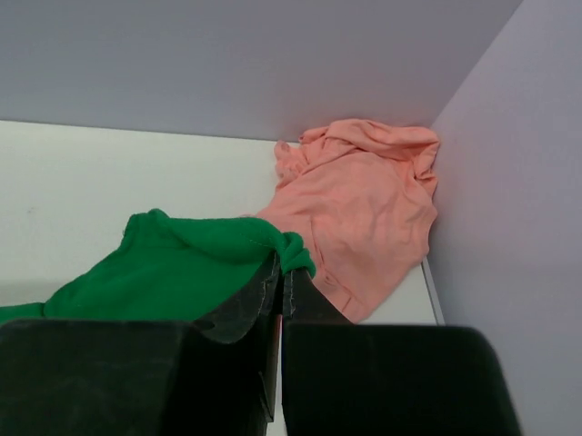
Which has the lower depth value, pixel (74,191) or pixel (147,340)?
pixel (147,340)
Depth reading at pixel (66,198), in cm?
45.8
From the camera's point of view, is pixel (347,152) more than 40 centimeters away?
yep
How far is pixel (396,398) from where the picture was taken, in cm?
2.9
Find the distance between pixel (239,322) and the camera. Report lengths in cm.
7.7
What is the depth value of pixel (497,158), in cm?
44.5
Pixel (66,198) is how far from pixel (239,322), in cm?
47.8
